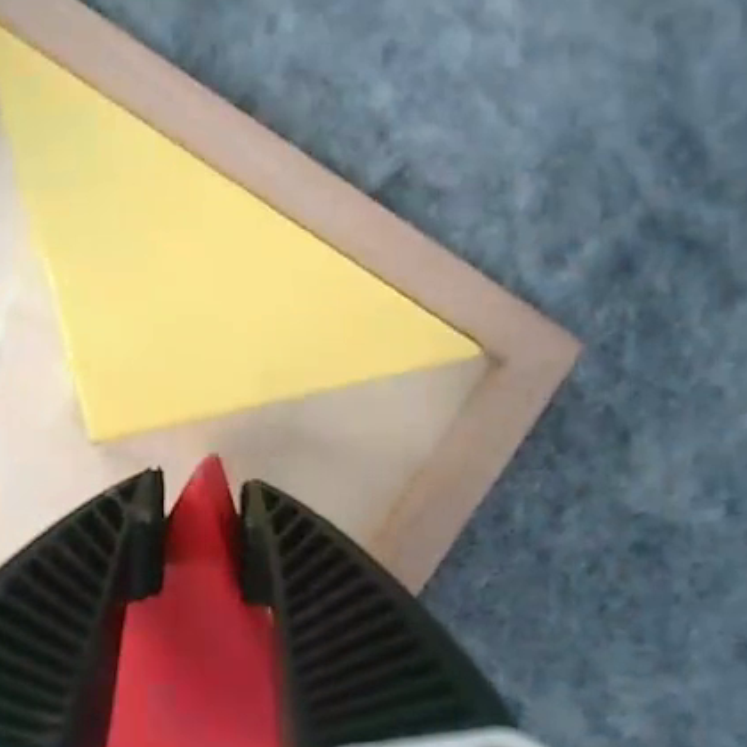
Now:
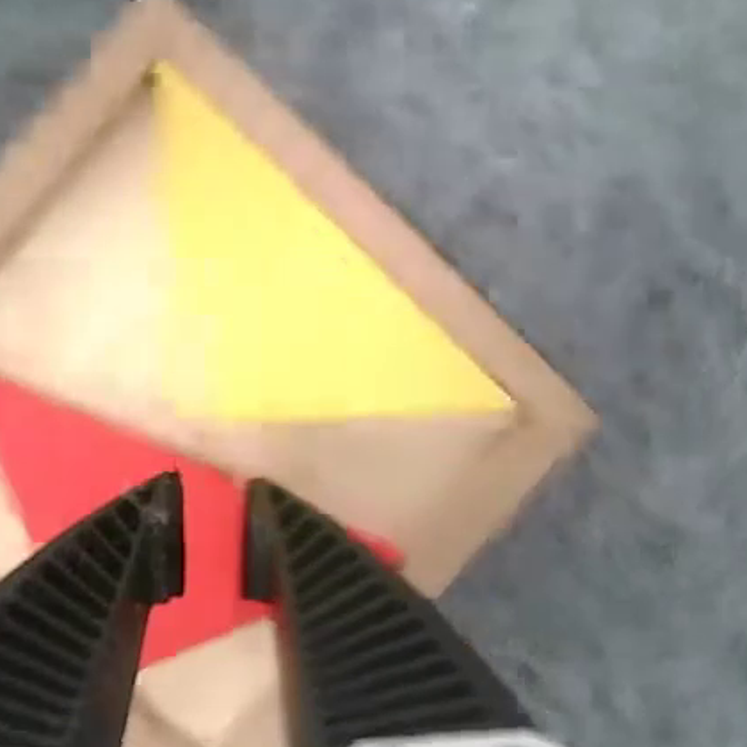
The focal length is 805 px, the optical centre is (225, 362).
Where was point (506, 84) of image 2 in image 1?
[418, 33]
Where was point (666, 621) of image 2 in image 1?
[665, 630]
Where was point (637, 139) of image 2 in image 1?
[585, 81]
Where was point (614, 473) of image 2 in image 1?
[591, 474]
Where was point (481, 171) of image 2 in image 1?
[399, 143]
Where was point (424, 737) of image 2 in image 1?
on the gripper
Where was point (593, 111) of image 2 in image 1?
[528, 53]
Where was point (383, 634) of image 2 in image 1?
on the gripper
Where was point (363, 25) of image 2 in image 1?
out of view
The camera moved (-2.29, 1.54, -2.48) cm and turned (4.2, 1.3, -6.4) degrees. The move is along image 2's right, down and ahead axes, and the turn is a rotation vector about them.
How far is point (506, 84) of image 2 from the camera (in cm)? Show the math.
In image 1: (418, 33)
Lens distortion: small
Corrected for the turn = (418, 33) rotated by (-4.2, -1.3, 6.4) degrees = (425, 123)
Shift in x = 425 - 506 = -81 px
Pixels from centre = 425 - 225 = 200 px
Depth = (focal length × move right - pixels from centre × move ahead) / shift = (805 × (-2.29) - 200 × (-2.48)) / (-81) = (-1843.45 - (-496)) / (-81) = -1347.45 / (-81) = 16.6 cm
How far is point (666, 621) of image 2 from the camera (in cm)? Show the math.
In image 1: (665, 630)
Lens distortion: small
Corrected for the turn = (665, 630) rotated by (-4.2, -1.3, 6.4) degrees = (618, 741)
Shift in y = 741 - 621 = 120 px
Pixels from centre = 741 - 362 = 379 px
Depth = (focal length × move down - pixels from centre × move ahead) / shift = (805 × 1.54 - 379 × (-2.48)) / 120 = (1239.7 - (-939.92)) / 120 = 2179.62 / 120 = 18.2 cm
